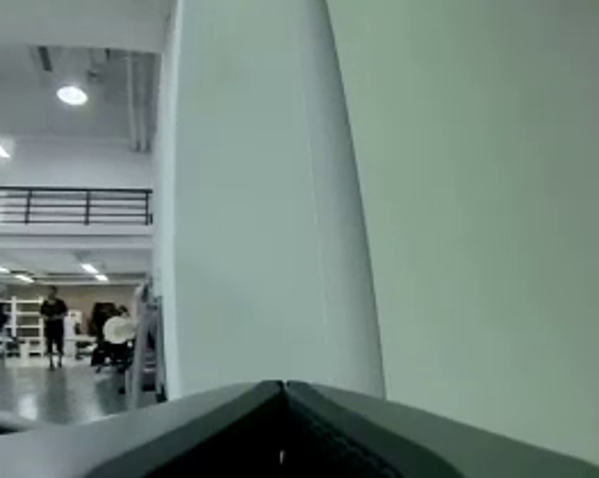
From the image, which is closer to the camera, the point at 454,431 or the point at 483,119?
the point at 454,431

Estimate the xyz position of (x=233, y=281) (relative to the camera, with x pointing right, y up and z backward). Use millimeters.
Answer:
(-67, -43, -343)

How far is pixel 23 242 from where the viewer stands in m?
4.584

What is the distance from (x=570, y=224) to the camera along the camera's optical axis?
0.197m

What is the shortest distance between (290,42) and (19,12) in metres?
1.825

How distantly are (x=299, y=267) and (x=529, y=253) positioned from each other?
0.738ft

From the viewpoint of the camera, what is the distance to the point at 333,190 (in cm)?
41.3

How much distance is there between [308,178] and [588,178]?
0.934 feet

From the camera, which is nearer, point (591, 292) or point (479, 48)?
point (591, 292)

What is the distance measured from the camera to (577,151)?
0.190 metres

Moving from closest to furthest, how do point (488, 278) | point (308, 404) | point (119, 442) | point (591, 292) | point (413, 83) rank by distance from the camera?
1. point (119, 442)
2. point (308, 404)
3. point (591, 292)
4. point (488, 278)
5. point (413, 83)

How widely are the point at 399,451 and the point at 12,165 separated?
6.178 metres

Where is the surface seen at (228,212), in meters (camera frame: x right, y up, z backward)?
(-0.075, 0.028, -0.357)

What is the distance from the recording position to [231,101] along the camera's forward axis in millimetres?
386

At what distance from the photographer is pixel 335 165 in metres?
0.424

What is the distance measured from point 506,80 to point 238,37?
13.21 inches

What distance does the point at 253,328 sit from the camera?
0.339 meters

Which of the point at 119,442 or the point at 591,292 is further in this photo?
the point at 591,292

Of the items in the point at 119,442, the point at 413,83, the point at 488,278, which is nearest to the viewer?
the point at 119,442

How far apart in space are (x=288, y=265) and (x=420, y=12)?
1.024 ft

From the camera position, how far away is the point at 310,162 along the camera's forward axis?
41.0 cm

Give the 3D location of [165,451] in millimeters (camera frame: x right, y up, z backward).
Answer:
(-29, -47, -66)

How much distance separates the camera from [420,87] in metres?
0.327
